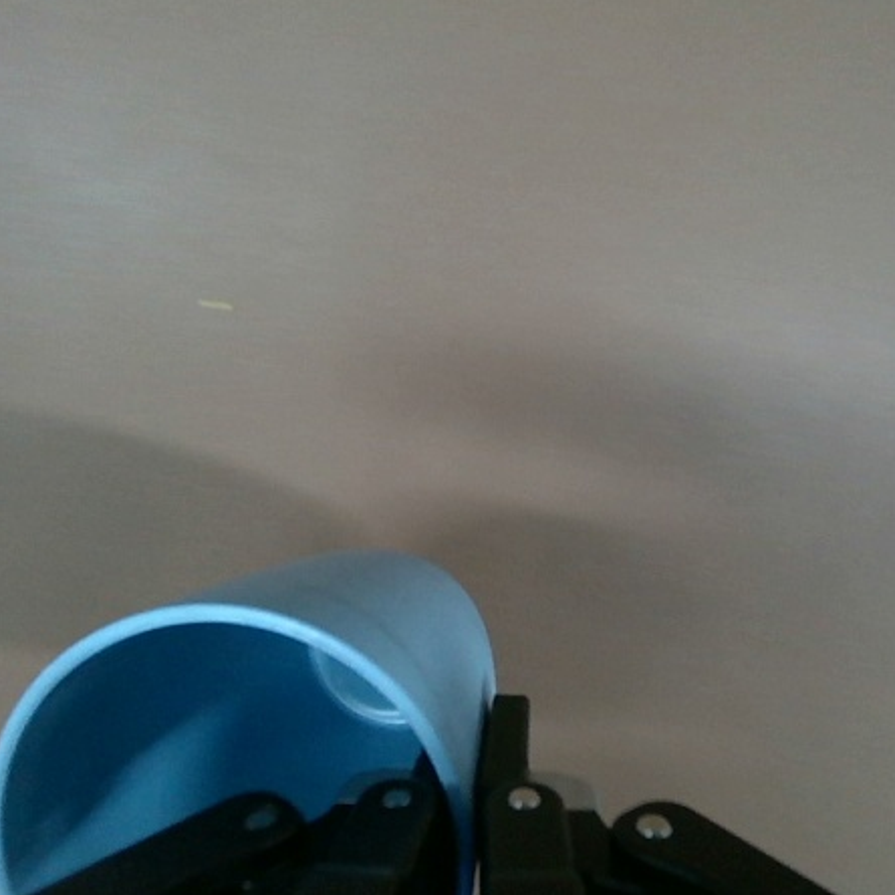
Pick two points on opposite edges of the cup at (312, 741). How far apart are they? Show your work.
Actual span ≈ 7.6 cm
Opposite edges: (13, 712), (479, 758)
Span in the image = √((479 − 13)² + (758 − 712)²) = 468 px
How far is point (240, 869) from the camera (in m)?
0.10
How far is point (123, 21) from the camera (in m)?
0.22
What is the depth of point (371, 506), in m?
0.27
